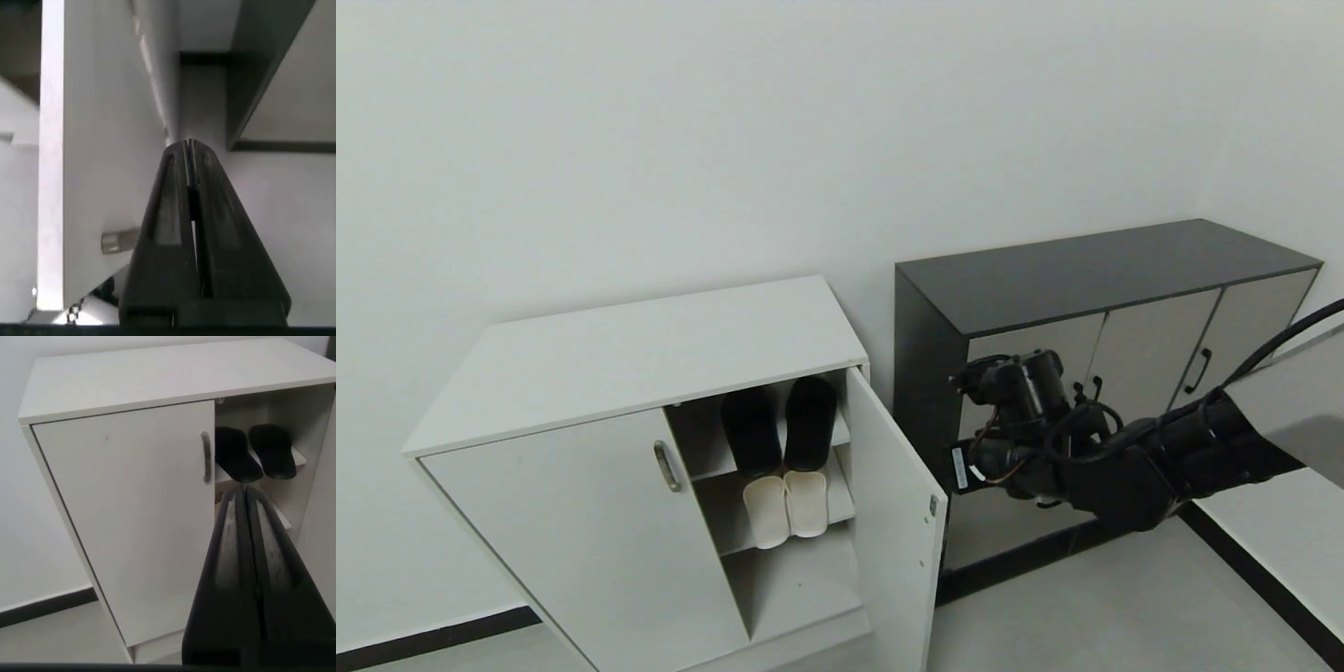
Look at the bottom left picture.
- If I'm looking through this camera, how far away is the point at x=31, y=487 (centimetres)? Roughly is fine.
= 71
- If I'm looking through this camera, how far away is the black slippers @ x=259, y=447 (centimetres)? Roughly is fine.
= 64
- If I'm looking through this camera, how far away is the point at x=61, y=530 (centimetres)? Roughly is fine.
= 80
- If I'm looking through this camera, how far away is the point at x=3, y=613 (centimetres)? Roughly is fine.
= 92
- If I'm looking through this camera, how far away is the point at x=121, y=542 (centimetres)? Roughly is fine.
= 52
